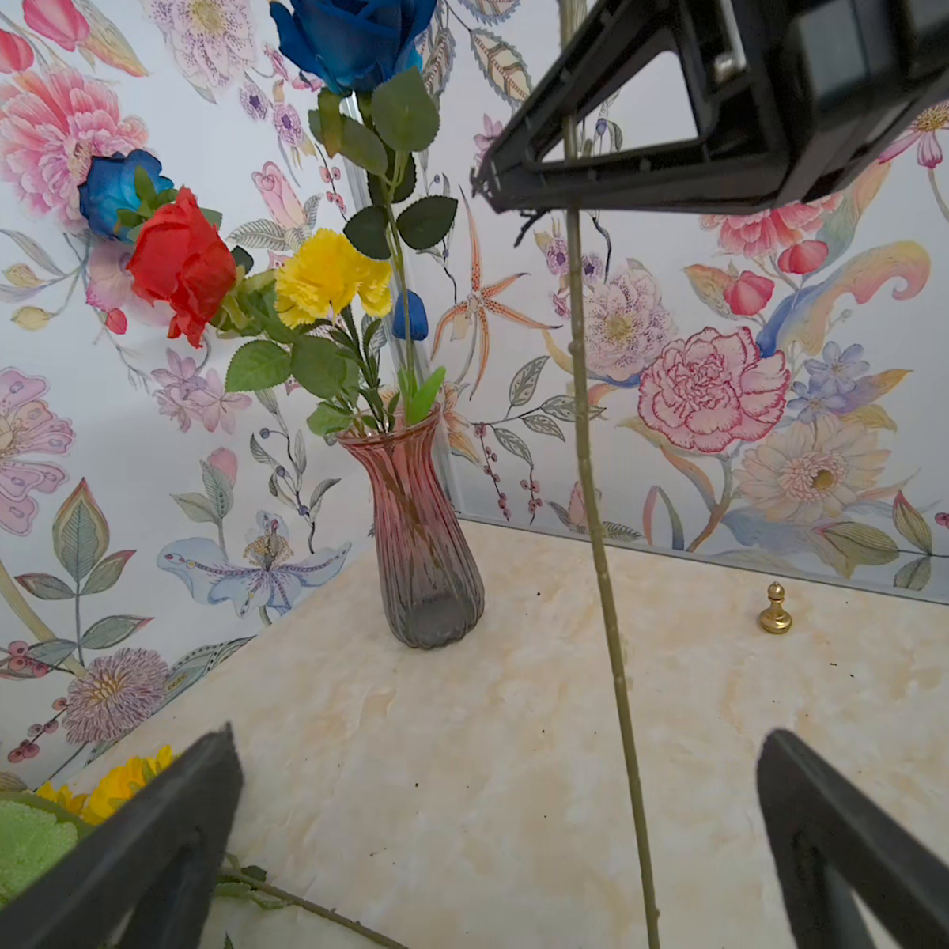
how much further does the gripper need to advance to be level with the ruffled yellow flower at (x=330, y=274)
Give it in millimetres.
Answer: Moving straight along its axis, the tool tip reaches the level of the ruffled yellow flower at (x=330, y=274) after 276 mm.
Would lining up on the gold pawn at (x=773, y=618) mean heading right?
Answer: yes
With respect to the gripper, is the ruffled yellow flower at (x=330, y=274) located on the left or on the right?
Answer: To grasp the ruffled yellow flower at (x=330, y=274), the jaws have to slide left.
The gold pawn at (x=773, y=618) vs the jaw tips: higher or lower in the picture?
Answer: The gold pawn at (x=773, y=618) is higher in the picture.
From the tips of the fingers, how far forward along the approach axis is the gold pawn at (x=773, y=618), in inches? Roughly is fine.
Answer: Along the tool axis, the gold pawn at (x=773, y=618) sits beyond the tool tip by 12 in.
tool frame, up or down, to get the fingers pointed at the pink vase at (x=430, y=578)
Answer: In the gripper's own frame, the vertical direction toward the pink vase at (x=430, y=578) is down.
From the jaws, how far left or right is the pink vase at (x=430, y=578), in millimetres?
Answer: Taken left-right from the claw, the pink vase at (x=430, y=578) is located 66 mm to the left.
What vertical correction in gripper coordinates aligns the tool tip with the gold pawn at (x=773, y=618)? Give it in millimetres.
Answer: In the gripper frame, the vertical correction needed to align with the gold pawn at (x=773, y=618) is 234 mm down.
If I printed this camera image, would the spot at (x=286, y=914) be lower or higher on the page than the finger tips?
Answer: The spot at (x=286, y=914) is lower in the camera image.
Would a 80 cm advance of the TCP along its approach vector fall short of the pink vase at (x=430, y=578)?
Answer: no
